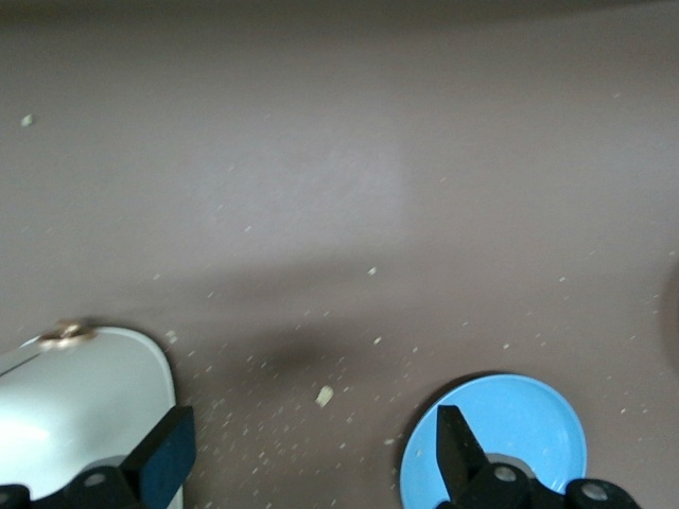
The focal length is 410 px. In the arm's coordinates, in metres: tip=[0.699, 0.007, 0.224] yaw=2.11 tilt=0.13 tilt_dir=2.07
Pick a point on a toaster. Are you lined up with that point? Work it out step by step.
Toaster: pixel (85, 414)
Going straight down, the gripper lands at: (302, 301)
Error right in the picture ~ -0.135 m
Error up in the picture ~ -0.036 m
Picture right, in the arm's axes = (cos(yaw), sin(yaw)) = (cos(2.11), sin(2.11)) = (-0.513, 0.858)
Picture up, in the arm's axes = (-sin(yaw), cos(yaw)) = (-0.858, -0.513)
Move = error right * picture right + error up * picture up = -0.135 * (-0.513, 0.858) + (-0.036) * (-0.858, -0.513) = (0.100, -0.097) m
Target = tip + move = (0.699, 0.007) + (0.100, -0.097) = (0.799, -0.090) m
Length of the move = sqrt(0.100**2 + (-0.097)**2) = 0.139 m
Lined up (within 0.02 m)? 0.139 >= 0.02, so no
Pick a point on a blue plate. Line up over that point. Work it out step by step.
Blue plate: pixel (530, 419)
Going straight down, the gripper lands at: (302, 301)
Error right in the picture ~ 0.238 m
Error up in the picture ~ -0.136 m
Picture right, in the arm's axes = (cos(yaw), sin(yaw)) = (cos(2.11), sin(2.11)) = (-0.513, 0.858)
Picture up, in the arm's axes = (-sin(yaw), cos(yaw)) = (-0.858, -0.513)
Move = error right * picture right + error up * picture up = 0.238 * (-0.513, 0.858) + (-0.136) * (-0.858, -0.513) = (-0.005, 0.274) m
Target = tip + move = (0.699, 0.007) + (-0.005, 0.274) = (0.694, 0.281) m
Length of the move = sqrt((-0.005)**2 + 0.274**2) = 0.274 m
Lined up to begin with (within 0.02 m)? 0.274 >= 0.02, so no
